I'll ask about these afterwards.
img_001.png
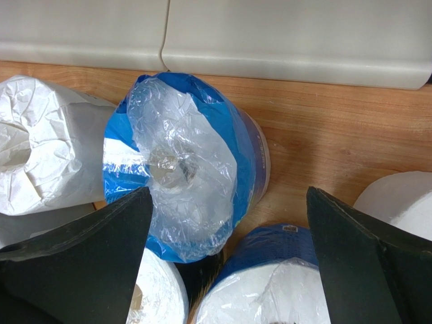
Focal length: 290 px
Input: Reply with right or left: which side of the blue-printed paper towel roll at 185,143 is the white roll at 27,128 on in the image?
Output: left
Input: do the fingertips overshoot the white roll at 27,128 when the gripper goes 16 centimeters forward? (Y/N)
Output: Y
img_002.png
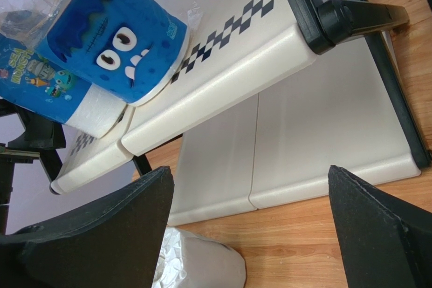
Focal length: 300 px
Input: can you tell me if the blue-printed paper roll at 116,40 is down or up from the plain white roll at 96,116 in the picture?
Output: up
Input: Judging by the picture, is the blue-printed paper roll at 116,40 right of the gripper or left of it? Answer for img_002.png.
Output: left
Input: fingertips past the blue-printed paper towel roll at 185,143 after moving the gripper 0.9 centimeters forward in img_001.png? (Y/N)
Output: N
